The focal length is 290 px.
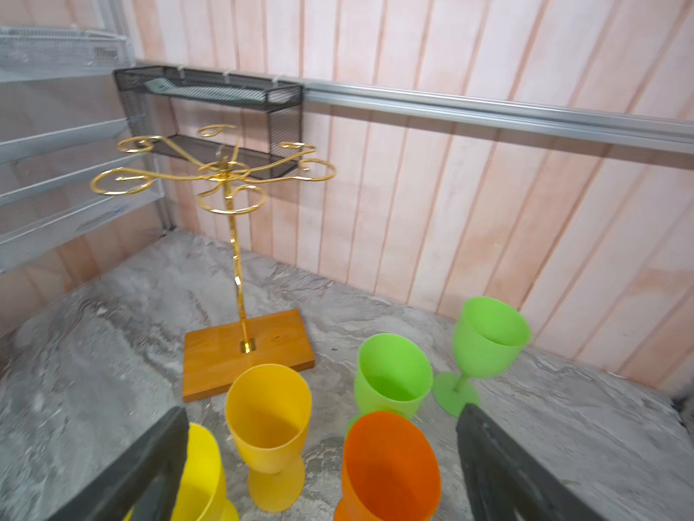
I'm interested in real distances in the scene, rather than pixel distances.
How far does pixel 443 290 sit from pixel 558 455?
29.5 centimetres

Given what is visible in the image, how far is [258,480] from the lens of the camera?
0.37m

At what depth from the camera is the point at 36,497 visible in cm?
32.9

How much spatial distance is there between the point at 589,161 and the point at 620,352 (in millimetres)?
324

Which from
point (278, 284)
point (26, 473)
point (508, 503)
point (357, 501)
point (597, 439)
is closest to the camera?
point (508, 503)

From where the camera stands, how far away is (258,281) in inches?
26.51

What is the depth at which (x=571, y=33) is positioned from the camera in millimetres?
402

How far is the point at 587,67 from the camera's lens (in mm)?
411

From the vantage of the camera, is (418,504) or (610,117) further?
(610,117)

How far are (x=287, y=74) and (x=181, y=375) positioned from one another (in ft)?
1.78

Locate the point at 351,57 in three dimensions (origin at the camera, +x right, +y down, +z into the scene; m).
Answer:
(0.006, -0.325, 0.496)

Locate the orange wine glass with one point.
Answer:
(391, 465)

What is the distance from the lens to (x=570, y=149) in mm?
458

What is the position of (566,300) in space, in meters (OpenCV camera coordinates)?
(0.385, 0.065, 0.551)

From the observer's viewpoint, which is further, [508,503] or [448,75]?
[448,75]

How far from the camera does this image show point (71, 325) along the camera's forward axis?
520mm

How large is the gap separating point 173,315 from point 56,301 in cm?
29.4

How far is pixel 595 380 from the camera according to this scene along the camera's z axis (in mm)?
560
